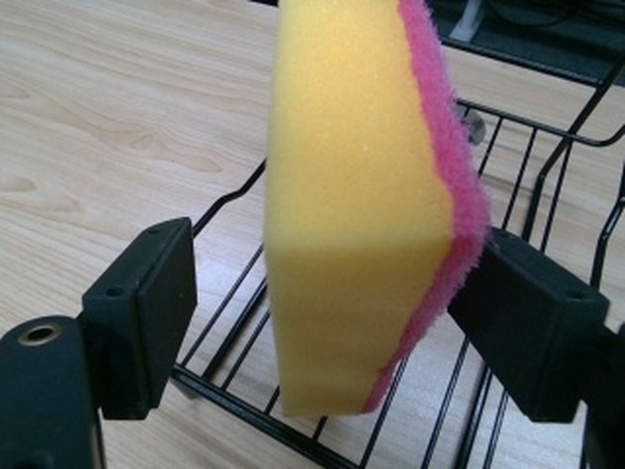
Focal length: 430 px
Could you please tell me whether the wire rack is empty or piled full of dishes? There are no dishes piled on the part of the rack in view.
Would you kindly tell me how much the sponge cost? Sorry, I can't tell its price.
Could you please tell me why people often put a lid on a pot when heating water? A lid keeps the heat in, so the water boils sooner.
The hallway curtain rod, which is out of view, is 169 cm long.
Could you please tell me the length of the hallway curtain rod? It is 169 cm.
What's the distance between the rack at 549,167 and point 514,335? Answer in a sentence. That's roughly 7.5 in.
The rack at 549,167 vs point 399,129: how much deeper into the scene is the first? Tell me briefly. By about 7.0 in.
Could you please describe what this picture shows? A yellow sponge with a fuzzy pink side is between the black jaws of a gripper, above a black wire rack on a light wood-grain surface.
